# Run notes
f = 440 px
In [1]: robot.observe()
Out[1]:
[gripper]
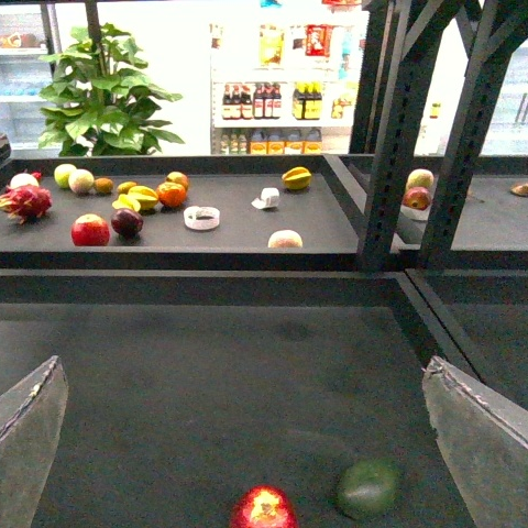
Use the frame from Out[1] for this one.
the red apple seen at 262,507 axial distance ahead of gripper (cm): 19.3
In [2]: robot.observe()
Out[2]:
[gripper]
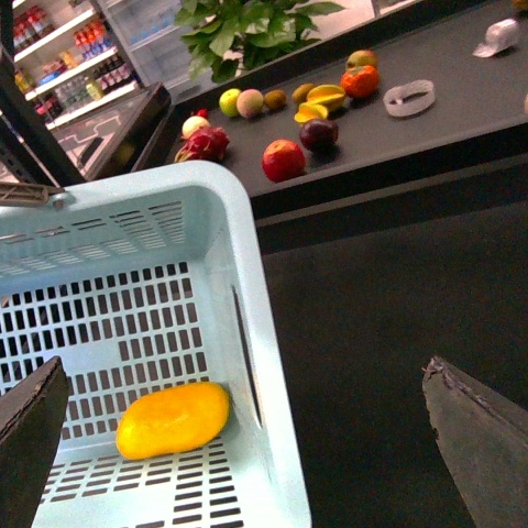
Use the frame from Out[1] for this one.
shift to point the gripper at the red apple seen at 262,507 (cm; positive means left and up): -5.6, -37.2
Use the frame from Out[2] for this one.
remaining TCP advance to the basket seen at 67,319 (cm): 32.6
